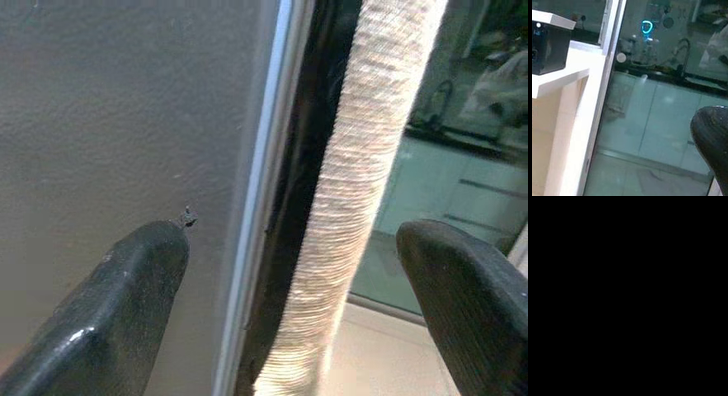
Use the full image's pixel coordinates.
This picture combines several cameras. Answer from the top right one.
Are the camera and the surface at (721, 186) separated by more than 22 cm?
No.

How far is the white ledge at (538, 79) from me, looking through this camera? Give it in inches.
25.4 in, roughly.

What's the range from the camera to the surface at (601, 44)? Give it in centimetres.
Somewhere near 101.1 cm.

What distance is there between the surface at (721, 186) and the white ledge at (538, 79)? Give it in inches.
About 24.2 in, straight-line.

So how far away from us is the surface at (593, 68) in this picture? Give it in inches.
Looks like 40.4 in.

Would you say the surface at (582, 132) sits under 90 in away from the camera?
Yes.

